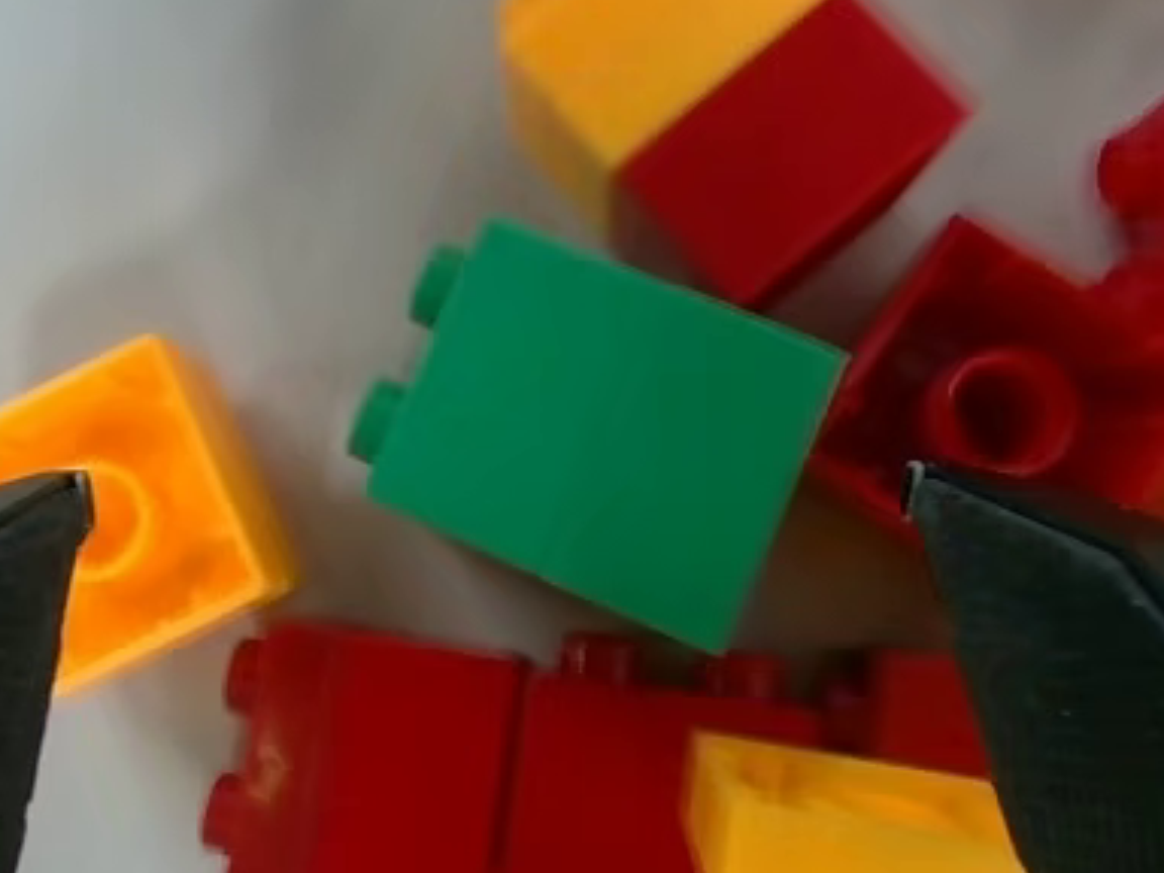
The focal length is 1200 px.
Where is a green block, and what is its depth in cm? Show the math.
Pixel: (601, 422)
Endpoints: (427, 350), (783, 506)
Size in the image = sqrt((783 - 427)**2 + (506 - 350)**2) = 389 px
True size ~ 3.5 cm
Distance from the camera = focal length * true size / size in the image = 1200 * 3.5 / 389 = 10.8 cm
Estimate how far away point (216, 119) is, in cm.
14.6
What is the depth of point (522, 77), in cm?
12.0
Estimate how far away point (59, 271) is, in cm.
14.5
